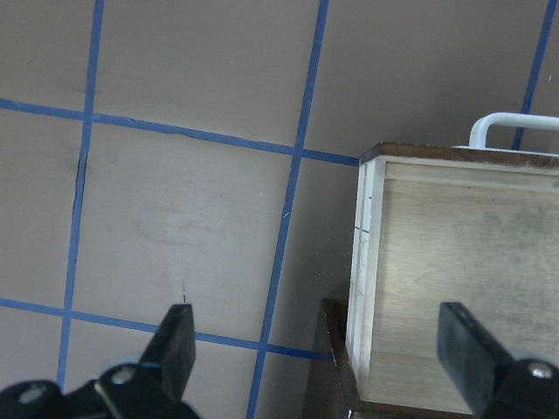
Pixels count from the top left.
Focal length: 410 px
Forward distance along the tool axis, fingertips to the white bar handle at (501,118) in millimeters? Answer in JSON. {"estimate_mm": 223}
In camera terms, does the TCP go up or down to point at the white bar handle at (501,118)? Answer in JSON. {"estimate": "up"}
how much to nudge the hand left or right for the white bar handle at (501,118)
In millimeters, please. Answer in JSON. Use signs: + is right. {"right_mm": 173}
